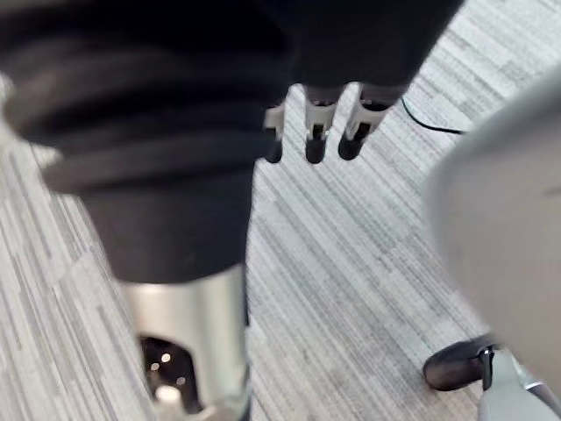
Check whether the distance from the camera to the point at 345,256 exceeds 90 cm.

No

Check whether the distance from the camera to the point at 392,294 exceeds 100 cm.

No

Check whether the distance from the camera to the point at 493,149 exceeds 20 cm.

No

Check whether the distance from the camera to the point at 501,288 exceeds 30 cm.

No

